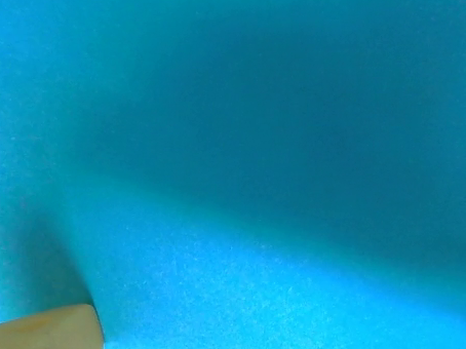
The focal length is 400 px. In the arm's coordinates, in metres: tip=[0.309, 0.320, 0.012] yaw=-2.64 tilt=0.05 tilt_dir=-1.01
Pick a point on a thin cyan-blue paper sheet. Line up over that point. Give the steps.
Thin cyan-blue paper sheet: at (284, 144)
Where the gripper would land: (298, 318)
Gap right in the picture ≈ -0.002 m
Gap up in the picture ≈ 0.044 m
Picture right, in the arm's axes = (cos(yaw), sin(yaw)) = (cos(-2.64), sin(-2.64)) = (-0.877, -0.481)
Picture up, in the arm's axes = (-sin(yaw), cos(yaw)) = (0.481, -0.877)
Move = gap right × picture right + gap up × picture up = -0.002 × (-0.877, -0.481) + 0.044 × (0.481, -0.877) = (0.023, -0.038) m
Goal = tip + move = (0.309, 0.320) + (0.023, -0.038) = (0.332, 0.282) m
Length of the move = √(0.023² + (-0.038)²) = 0.044 m
Lined up to begin with (within 0.02 m)? 0.044 ≥ 0.02, so no
